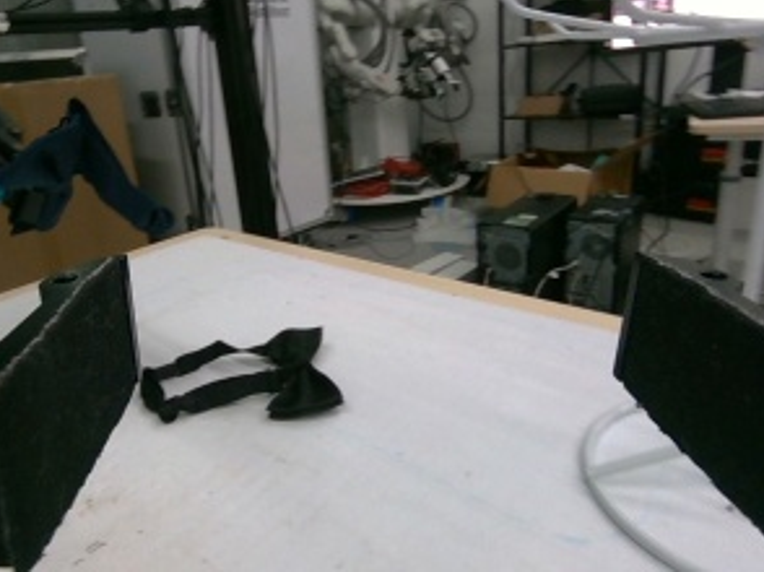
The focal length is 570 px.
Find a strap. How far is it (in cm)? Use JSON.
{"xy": [302, 388], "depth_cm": 36.0}
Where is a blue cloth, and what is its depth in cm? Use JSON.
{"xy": [71, 152], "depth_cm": 28.5}
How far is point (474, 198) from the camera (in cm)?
327.2
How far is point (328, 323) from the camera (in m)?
0.476
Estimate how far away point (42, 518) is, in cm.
6.8
